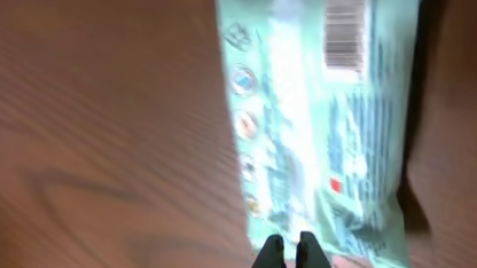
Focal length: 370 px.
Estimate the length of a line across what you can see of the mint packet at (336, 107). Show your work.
True span ≈ 7.4 cm
Edge pixels: (227, 100), (406, 112)
Apparent span = √((406 − 227)² + (112 − 100)²) = 179 px
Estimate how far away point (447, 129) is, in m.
0.148
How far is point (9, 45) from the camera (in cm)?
23.5
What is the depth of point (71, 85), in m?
0.223
